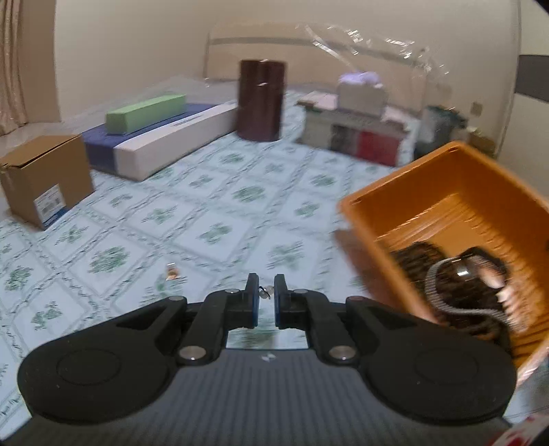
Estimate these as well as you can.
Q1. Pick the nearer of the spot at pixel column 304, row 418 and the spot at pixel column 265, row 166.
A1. the spot at pixel column 304, row 418

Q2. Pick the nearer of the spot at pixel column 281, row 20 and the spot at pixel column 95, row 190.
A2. the spot at pixel column 95, row 190

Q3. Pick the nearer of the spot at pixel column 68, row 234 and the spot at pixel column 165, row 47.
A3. the spot at pixel column 68, row 234

